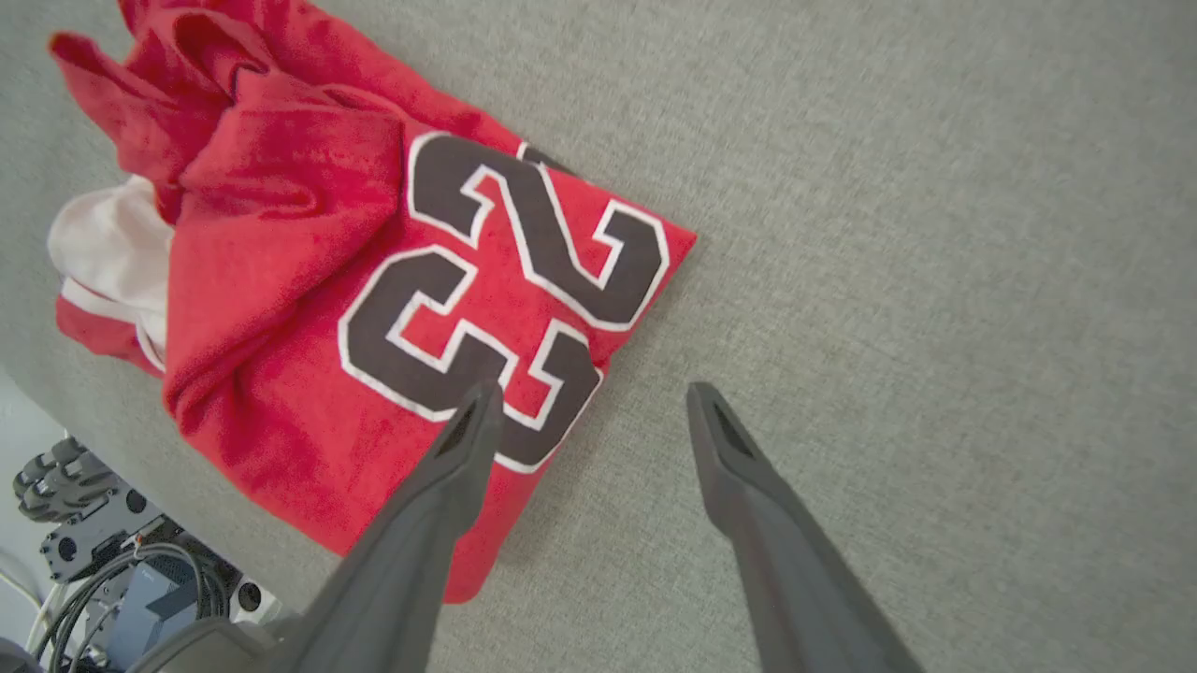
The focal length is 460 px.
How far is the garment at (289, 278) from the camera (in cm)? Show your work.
Actual size ~ 13.6 cm
Edge pixels: (190, 442), (414, 73)
Apparent size = sqrt((414 - 190)**2 + (442 - 73)**2) = 432 px
Depth = focal length * actual size / apparent size = 460 * 13.6 / 432 = 14.5 cm
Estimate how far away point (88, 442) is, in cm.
21.2
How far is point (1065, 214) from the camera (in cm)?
14.4
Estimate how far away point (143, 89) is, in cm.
12.7
